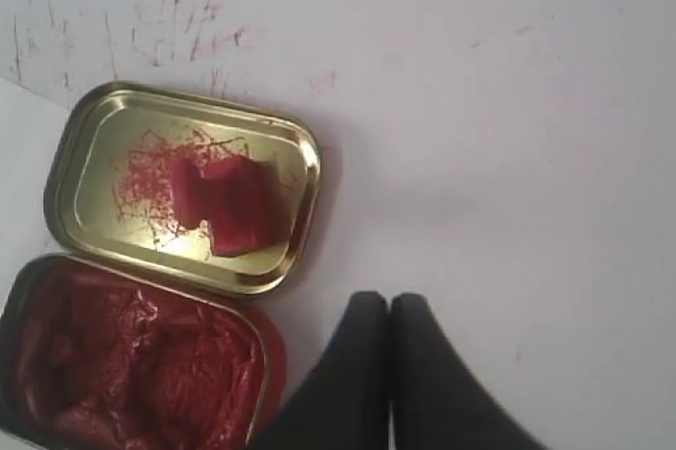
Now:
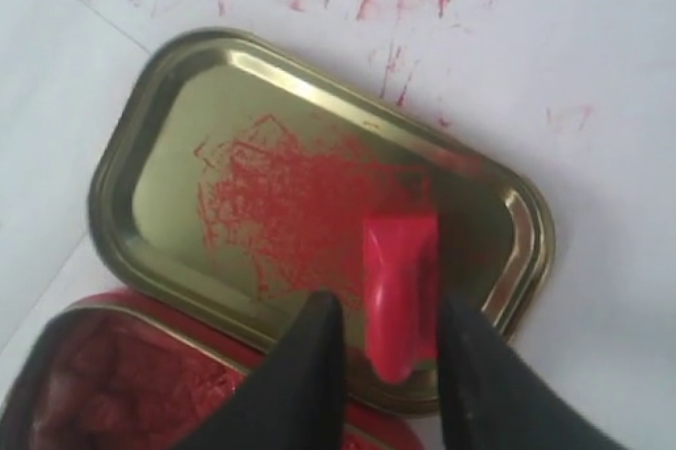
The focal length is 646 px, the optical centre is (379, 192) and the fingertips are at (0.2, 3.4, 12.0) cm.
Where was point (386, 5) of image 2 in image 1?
[206, 48]
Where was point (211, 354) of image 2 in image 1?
[123, 274]
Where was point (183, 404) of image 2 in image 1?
[112, 331]
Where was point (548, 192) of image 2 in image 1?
[318, 129]
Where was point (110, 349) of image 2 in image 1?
[63, 298]
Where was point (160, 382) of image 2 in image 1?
[96, 319]
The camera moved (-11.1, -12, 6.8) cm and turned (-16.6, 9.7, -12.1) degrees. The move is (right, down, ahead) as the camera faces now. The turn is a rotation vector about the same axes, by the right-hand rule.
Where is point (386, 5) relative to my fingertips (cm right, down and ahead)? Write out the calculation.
Match in image 1: (206, 48)
Lens distortion: small
Corrected for the turn = (206, 48) rotated by (16.6, -9.7, 12.1) degrees = (114, -240)
Disparity in x = 114 - 386 = -272 px
Pixels from centre = 114 - 379 = -265 px
Depth = (focal length * move right - pixels from centre * move ahead) / disparity = (646 * (-11.1) - (-265) * 6.8) / (-272) = (-7170.6 - (-1802)) / (-272) = -5368.6 / (-272) = 19.7 cm
Right of the camera = (x - centre x) * depth / focal length = (386 - 379) * 19.7 / 646 = 0.2 cm
Down from the camera = (y - centre y) * depth / focal length = (5 - 192) * 19.7 / 646 = -5.7 cm
Offset = (right, down, depth) - fingertips = (0.2, -5.7, 19.7) - (0.2, 3.4, 12.0) = (0.0, -9.1, 7.7) cm
If I closed now, would that point be between the fingertips? no
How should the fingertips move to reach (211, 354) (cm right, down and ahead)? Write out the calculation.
Match in image 1: (123, 274)
Lens distortion: small
Corrected for the turn = (123, 274) rotated by (16.6, -9.7, 12.1) degrees = (-12, 11)
Disparity in y = 11 - 354 = -343 px
Pixels from centre = 11 - 192 = -181 px
Depth = (focal length * move down - pixels from centre * move ahead) / disparity = (646 * (-12) - (-181) * 6.8) / (-343) = (-7752 - (-1230.8)) / (-343) = -6521.2 / (-343) = 19.0 cm
Right of the camera = (x - centre x) * depth / focal length = (211 - 379) * 19.0 / 646 = -4.9 cm
Down from the camera = (y - centre y) * depth / focal length = (354 - 192) * 19.0 / 646 = 4.8 cm
Offset = (right, down, depth) - fingertips = (-4.9, 4.8, 19.0) - (0.2, 3.4, 12.0) = (-5.1, 1.4, 7.0) cm
If I closed now, would that point be between the fingertips? no
